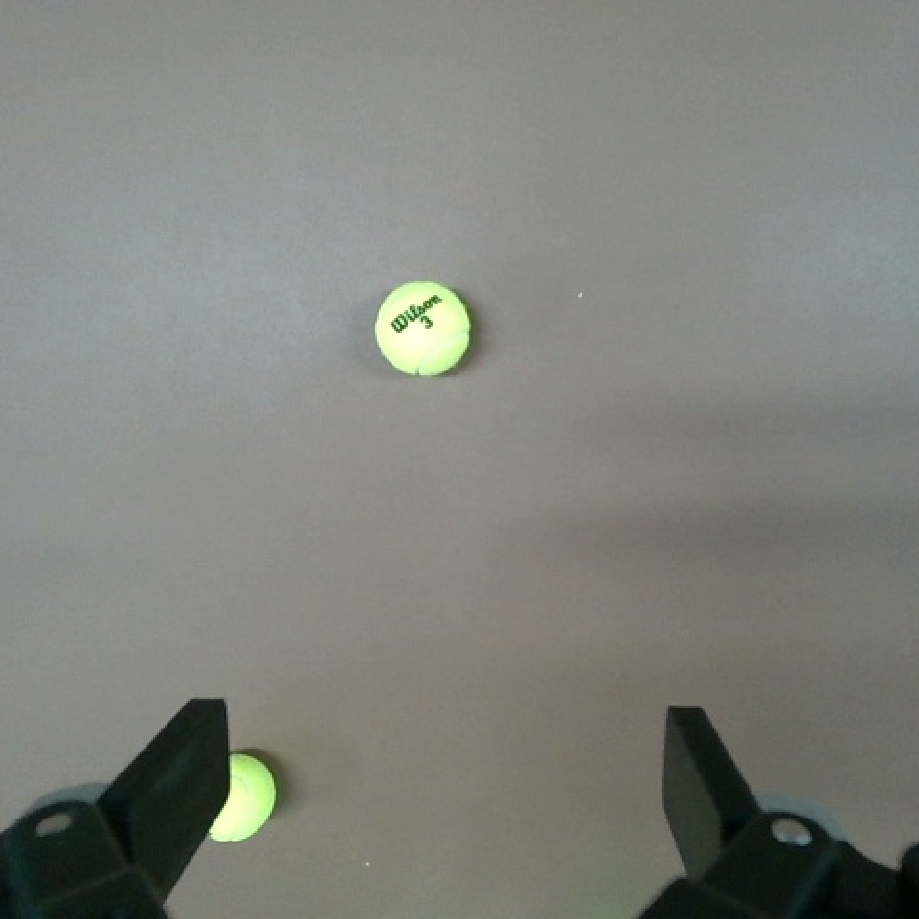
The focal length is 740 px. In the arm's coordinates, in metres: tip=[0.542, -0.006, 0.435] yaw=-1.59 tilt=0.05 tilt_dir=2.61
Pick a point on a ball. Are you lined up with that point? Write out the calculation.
Ball: at (422, 330)
Where the gripper would land: (494, 473)
Offset right in the image: about -0.047 m
Offset up in the image: about 0.113 m
Image right, in the arm's axes = (cos(yaw), sin(yaw)) = (cos(-1.59), sin(-1.59)) = (-0.019, -1.000)
Image up, in the arm's axes = (-sin(yaw), cos(yaw)) = (1.000, -0.019)
Move = offset right * image right + offset up * image up = -0.047 * (-0.019, -1.000) + 0.113 * (1.000, -0.019) = (0.114, 0.045) m
Target = tip + move = (0.542, -0.006) + (0.114, 0.045) = (0.656, 0.039) m
Distance to move = sqrt(0.114^2 + 0.045^2) = 0.123 m
Lined up (within 0.02 m)? 0.123 >= 0.02, so no
